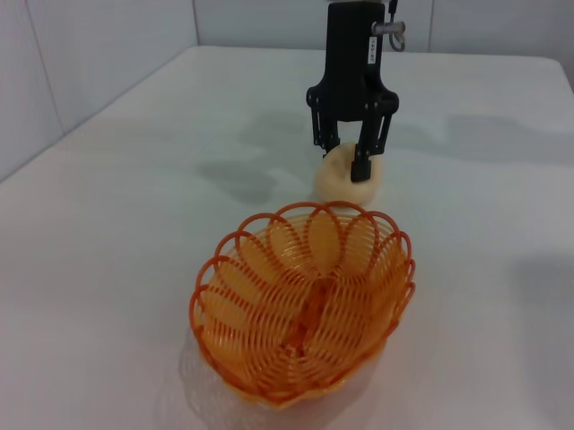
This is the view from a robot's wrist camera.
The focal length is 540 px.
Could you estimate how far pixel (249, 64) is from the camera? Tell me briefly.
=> Around 84.9 cm.
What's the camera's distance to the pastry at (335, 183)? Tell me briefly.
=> Approximately 47.4 cm.
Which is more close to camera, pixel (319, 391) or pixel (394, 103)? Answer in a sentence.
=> Pretty sure it's pixel (319, 391).
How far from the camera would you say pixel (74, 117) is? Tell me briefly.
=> About 64.9 cm from the camera.
